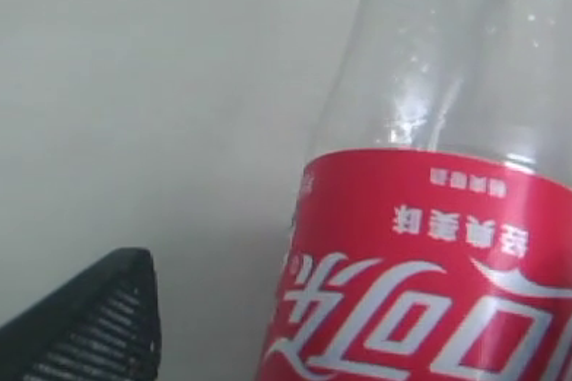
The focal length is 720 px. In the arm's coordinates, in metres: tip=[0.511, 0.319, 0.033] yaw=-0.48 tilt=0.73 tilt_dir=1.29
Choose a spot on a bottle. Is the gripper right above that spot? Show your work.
Bottle: pixel (439, 321)
Going straight down, the gripper lands at: (402, 303)
Offset right in the image ≈ 0.006 m
Offset up in the image ≈ -0.003 m
Image right, in the arm's axes = (cos(yaw), sin(yaw)) = (cos(-0.48), sin(-0.48)) = (0.887, -0.462)
Image up, in the arm's axes = (-sin(yaw), cos(yaw)) = (0.462, 0.887)
Move = offset right × image right + offset up × image up = 0.006 × (0.887, -0.462) + (-0.003) × (0.462, 0.887) = (0.004, -0.005) m
Target = tip + move = (0.511, 0.319) + (0.004, -0.005) = (0.515, 0.314) m
Length of the move = √(0.004² + (-0.005)²) = 0.006 m
Lined up (within 0.02 m)? 0.006 < 0.02, so yes
